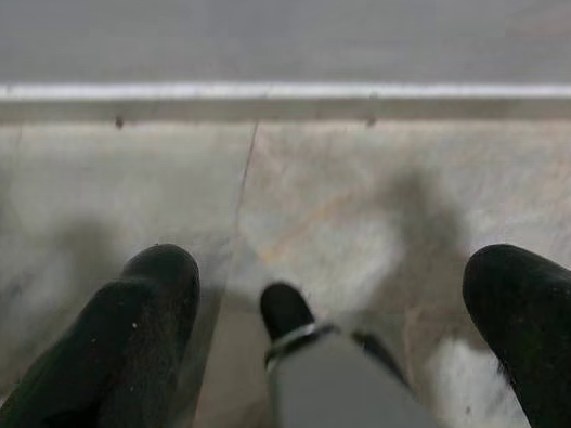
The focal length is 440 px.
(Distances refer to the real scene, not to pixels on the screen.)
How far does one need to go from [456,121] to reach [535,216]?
187 mm

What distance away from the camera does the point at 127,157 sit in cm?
65.7

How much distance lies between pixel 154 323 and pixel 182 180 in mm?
597

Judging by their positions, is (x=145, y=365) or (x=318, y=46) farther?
(x=318, y=46)

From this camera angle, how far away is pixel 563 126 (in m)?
0.670

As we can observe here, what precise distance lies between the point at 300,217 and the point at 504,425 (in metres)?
0.415

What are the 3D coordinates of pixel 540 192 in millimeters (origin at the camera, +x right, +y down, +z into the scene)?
(389, -33, 656)

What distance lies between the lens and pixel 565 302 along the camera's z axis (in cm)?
7.1

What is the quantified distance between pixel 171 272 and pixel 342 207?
1.869 feet

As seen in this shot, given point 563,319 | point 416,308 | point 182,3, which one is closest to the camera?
point 563,319

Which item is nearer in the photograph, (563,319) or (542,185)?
(563,319)

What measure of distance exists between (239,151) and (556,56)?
0.438 meters

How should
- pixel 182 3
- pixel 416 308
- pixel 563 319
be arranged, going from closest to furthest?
pixel 563 319 → pixel 182 3 → pixel 416 308

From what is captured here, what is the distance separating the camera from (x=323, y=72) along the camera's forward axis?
59.8 centimetres

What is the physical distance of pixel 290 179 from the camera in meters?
0.657

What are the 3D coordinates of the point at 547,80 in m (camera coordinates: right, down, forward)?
(0.368, -0.187, 0.605)

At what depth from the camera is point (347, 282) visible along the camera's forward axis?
0.640 metres

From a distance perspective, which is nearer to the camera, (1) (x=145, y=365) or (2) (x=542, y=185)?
(1) (x=145, y=365)

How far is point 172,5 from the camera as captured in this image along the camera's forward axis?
18.33 inches

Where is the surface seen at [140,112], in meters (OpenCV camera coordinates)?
(-0.216, -0.151, 0.664)

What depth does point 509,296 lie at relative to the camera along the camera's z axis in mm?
84

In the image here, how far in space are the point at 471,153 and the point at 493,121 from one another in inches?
2.48

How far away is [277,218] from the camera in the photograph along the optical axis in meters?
0.650
